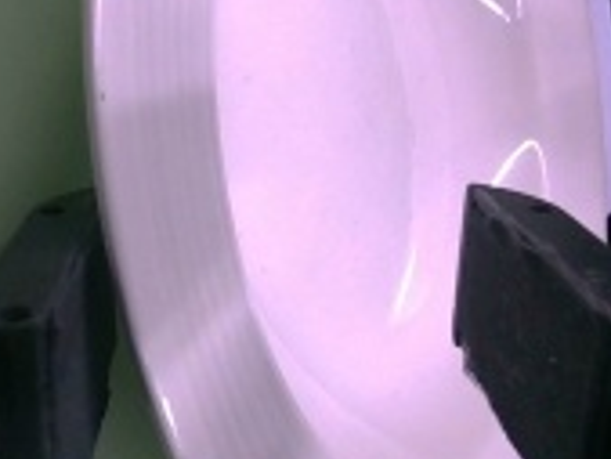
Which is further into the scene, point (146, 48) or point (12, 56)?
point (12, 56)
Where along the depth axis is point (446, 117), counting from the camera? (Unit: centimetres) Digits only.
21.8
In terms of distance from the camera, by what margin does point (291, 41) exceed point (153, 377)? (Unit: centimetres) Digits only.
8.9
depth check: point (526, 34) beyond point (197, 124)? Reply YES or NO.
YES
